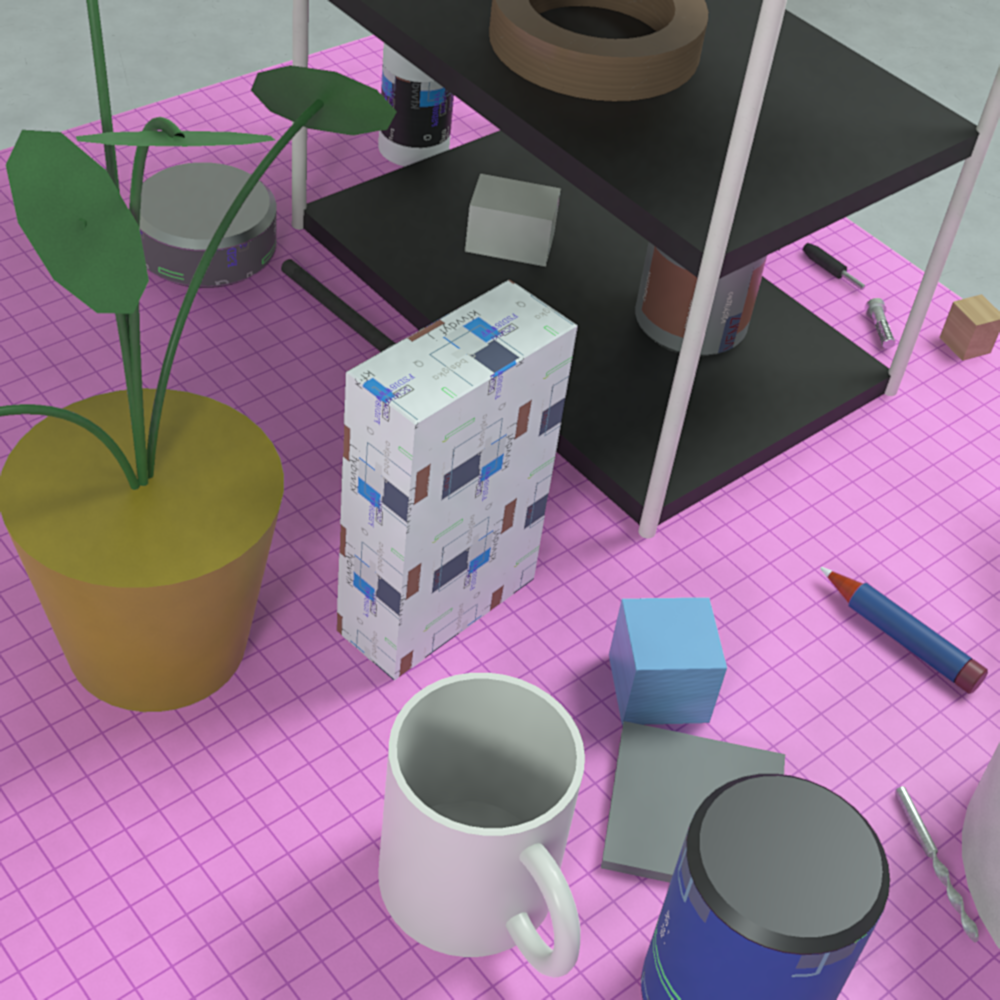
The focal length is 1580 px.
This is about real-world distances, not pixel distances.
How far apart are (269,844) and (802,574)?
1.015ft

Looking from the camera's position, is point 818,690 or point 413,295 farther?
point 413,295

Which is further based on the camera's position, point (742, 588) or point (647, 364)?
point (647, 364)

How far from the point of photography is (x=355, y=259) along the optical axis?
0.942m

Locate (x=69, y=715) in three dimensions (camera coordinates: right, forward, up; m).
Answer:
(-0.193, 0.710, -0.097)

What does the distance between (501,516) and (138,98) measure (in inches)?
65.01

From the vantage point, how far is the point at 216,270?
0.915 metres

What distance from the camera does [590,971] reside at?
2.124ft

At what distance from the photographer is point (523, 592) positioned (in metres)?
0.787

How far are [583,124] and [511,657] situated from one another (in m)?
0.259

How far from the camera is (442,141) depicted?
1029mm

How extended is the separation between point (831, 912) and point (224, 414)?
0.334 meters

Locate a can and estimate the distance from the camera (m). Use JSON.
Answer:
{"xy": [194, 218], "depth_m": 0.915}

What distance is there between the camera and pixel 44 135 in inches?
20.50

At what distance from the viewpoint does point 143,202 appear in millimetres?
921

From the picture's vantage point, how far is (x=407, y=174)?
3.291 feet

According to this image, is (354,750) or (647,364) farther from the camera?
(647,364)

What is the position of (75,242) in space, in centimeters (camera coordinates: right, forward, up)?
(-14.4, 53.7, 8.7)
